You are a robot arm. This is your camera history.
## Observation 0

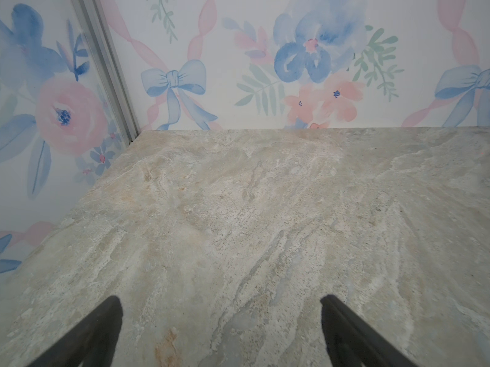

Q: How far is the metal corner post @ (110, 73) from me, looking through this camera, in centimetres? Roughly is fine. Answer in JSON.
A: {"estimate_cm": 39}
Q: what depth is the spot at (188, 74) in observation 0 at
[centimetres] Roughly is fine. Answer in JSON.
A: {"estimate_cm": 42}
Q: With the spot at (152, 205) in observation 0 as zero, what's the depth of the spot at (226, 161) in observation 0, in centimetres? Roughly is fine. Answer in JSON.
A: {"estimate_cm": 8}
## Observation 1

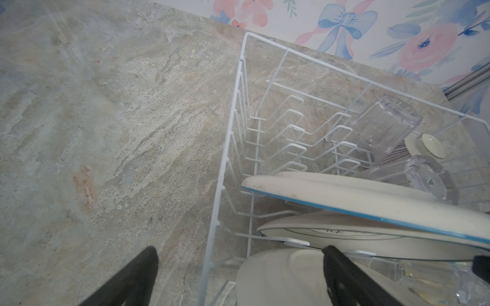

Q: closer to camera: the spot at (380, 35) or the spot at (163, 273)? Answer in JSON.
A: {"estimate": "spot at (163, 273)"}
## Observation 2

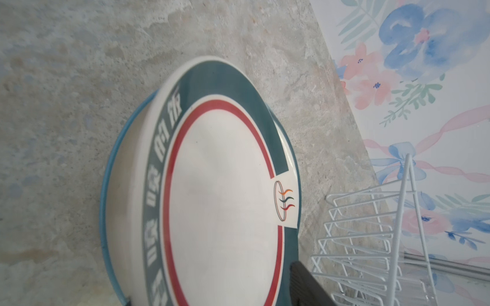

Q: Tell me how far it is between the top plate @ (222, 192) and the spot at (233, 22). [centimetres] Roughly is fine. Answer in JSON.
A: {"estimate_cm": 19}
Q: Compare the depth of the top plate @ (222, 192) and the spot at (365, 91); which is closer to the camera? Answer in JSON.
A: {"estimate": "top plate @ (222, 192)"}
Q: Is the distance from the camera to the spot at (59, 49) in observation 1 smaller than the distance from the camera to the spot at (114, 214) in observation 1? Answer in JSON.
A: {"estimate": false}
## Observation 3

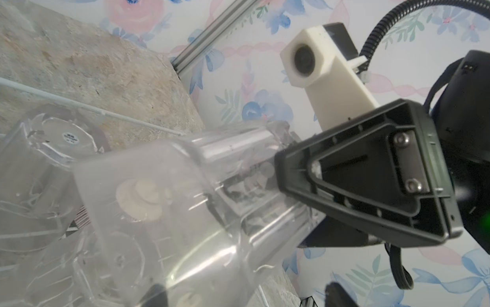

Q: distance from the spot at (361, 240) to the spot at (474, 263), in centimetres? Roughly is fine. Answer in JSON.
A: {"estimate_cm": 63}
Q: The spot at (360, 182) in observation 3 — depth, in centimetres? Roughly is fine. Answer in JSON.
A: {"estimate_cm": 14}
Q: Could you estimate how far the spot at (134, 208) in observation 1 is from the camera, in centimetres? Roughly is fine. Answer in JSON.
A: {"estimate_cm": 21}
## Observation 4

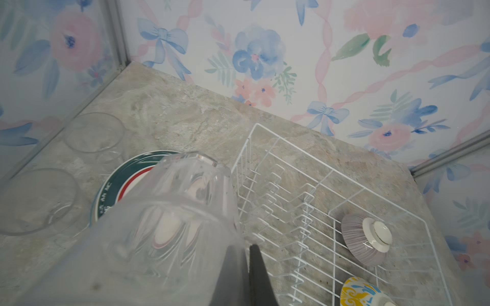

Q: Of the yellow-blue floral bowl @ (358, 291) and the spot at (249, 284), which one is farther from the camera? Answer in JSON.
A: {"estimate": "yellow-blue floral bowl @ (358, 291)"}
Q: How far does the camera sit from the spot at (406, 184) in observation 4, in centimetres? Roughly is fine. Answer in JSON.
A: {"estimate_cm": 65}
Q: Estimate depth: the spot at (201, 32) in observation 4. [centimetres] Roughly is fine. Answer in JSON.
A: {"estimate_cm": 48}
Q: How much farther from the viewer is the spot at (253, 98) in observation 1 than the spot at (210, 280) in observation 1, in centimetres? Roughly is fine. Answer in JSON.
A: {"estimate_cm": 14}
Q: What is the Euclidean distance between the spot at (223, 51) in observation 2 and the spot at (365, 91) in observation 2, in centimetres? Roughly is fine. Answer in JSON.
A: {"estimate_cm": 40}
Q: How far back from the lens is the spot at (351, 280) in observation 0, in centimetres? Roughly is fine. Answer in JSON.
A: {"estimate_cm": 20}
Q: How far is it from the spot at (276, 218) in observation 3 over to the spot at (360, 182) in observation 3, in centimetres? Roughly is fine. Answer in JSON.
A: {"estimate_cm": 6}
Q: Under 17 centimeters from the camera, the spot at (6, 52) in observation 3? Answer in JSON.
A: {"estimate": false}
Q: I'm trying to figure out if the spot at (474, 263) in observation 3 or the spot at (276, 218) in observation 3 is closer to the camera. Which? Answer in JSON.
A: {"estimate": "spot at (276, 218) in observation 3"}
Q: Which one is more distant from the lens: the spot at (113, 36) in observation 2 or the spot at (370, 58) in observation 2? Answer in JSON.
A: {"estimate": "spot at (370, 58) in observation 2"}
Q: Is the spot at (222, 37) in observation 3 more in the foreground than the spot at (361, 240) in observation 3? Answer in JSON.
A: {"estimate": false}
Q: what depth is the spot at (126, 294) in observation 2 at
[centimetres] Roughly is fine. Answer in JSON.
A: {"estimate_cm": 10}
